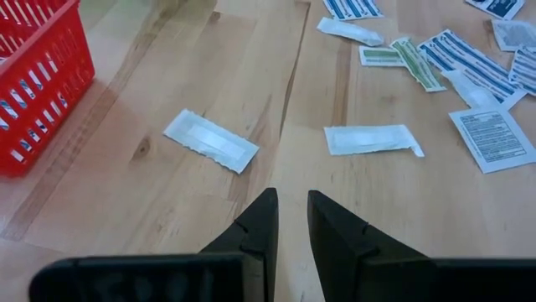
[request] From the white oblong packet @ (190, 130) to the red bin @ (47, 70): what is the 3D move in camera-relative left/right, up/down and forward/back? Give it in metres.
[reply] left 0.071 metres, then up 0.031 metres, then back 0.031 metres
[request] In the robot's view, is the white oblong packet narrower than 0.01 metres? True or false?
[reply] false
